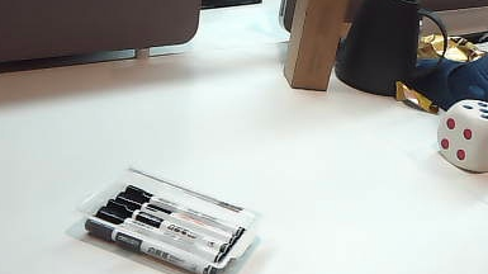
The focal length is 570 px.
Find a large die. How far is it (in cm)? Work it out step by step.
Position in the image: (477, 133)
Edges: (467, 168), (484, 102)
Size in the image = sqrt((484 - 467)**2 + (168 - 102)**2) = 68 px
True size ~ 10.1 cm
Depth = focal length * true size / size in the image = 570 * 10.1 / 68 = 84.7 cm
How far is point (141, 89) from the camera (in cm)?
87.0
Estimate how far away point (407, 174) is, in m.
0.793
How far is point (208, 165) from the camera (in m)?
0.722
